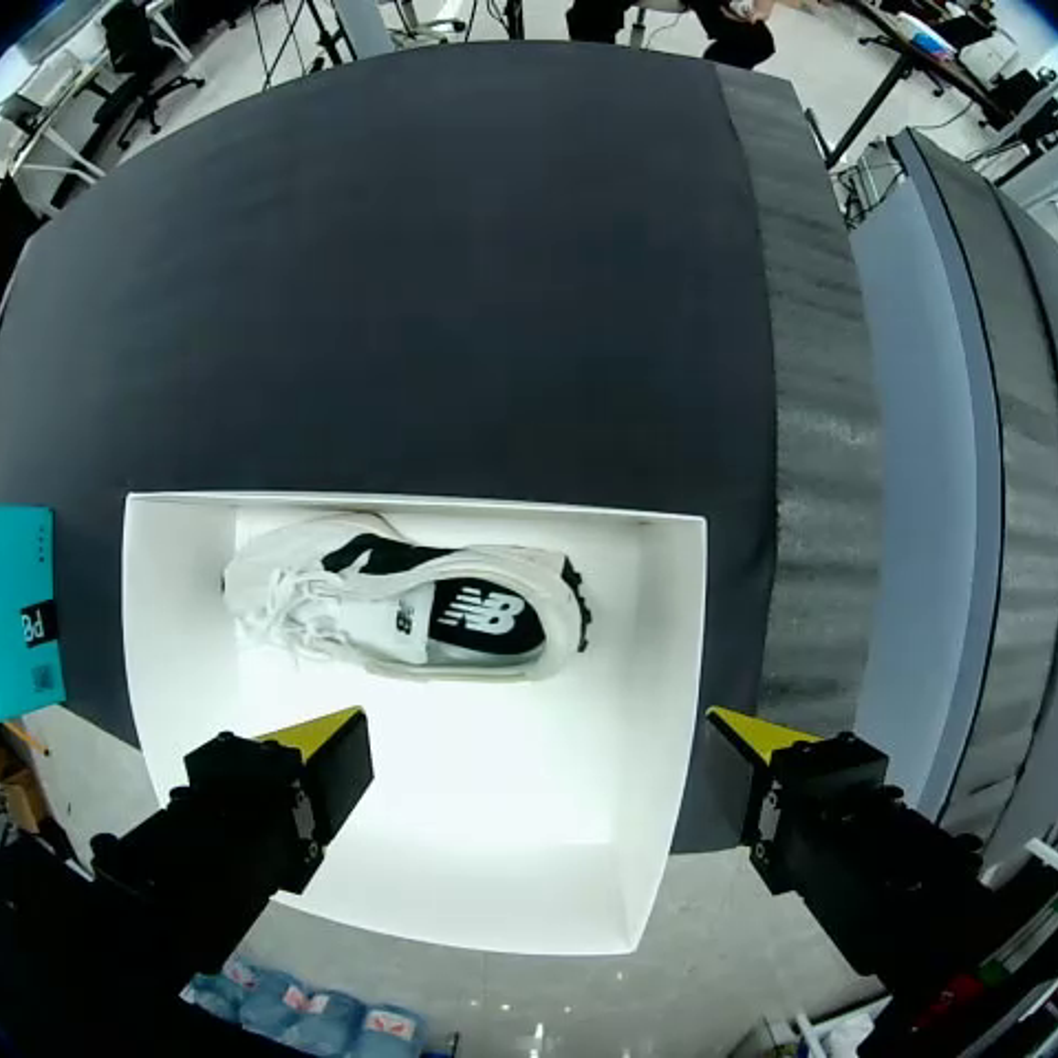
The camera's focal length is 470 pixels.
Reading the image from its top edge downward, does the white shoebox come after the shoe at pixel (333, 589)? yes
If someone named the wrong side of the shoe for the white shoebox from the camera's view, which side would the error say: right or left? left
To bring the white shoebox horizontally closer to the shoe, is moving it leftward in the image the wrong way? no
